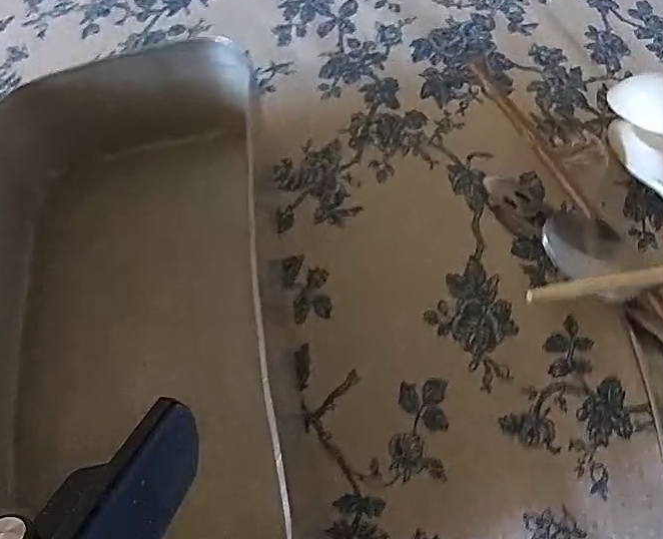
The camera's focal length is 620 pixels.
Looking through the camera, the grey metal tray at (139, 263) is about 24.5cm away.
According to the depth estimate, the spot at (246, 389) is 21.2cm from the camera.
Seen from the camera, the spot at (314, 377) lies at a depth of 21.2cm.
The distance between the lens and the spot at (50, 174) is 26.9cm.
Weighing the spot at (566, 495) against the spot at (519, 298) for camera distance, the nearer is the spot at (566, 495).
